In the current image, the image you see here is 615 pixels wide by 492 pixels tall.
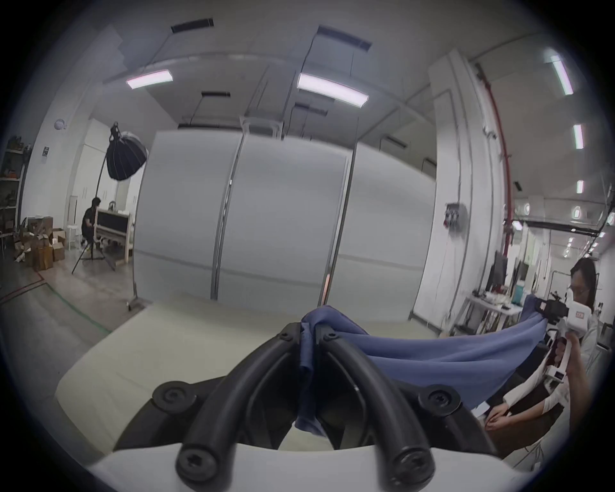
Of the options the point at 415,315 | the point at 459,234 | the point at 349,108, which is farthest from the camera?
the point at 349,108

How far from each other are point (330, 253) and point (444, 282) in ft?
6.16

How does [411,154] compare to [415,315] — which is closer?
[415,315]

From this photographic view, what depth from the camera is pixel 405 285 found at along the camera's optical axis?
1873 millimetres

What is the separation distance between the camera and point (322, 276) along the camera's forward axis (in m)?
1.67

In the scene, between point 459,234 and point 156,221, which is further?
point 459,234

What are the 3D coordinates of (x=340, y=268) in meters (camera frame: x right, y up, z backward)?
(0.303, -0.205, -1.669)

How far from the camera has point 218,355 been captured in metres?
0.64

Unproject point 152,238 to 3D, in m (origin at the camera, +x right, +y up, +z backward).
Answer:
(-1.456, 0.076, -1.300)

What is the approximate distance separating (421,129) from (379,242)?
6450 millimetres

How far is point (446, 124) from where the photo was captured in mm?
2148

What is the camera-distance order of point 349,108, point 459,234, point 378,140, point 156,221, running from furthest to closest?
point 378,140
point 349,108
point 459,234
point 156,221

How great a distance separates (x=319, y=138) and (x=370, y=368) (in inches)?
339.11

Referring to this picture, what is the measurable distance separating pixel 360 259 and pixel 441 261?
5.163 ft

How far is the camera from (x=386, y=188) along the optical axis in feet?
5.51

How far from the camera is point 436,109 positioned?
233.0 cm

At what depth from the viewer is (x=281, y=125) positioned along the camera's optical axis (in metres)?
3.67

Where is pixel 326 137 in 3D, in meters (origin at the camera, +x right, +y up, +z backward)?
(0.808, 4.780, -7.021)

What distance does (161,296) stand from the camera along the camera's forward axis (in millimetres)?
1369

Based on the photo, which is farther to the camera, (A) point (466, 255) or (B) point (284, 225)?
(A) point (466, 255)

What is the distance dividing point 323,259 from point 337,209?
0.47m

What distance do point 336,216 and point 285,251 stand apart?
1.835 feet

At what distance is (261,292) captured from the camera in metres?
1.57
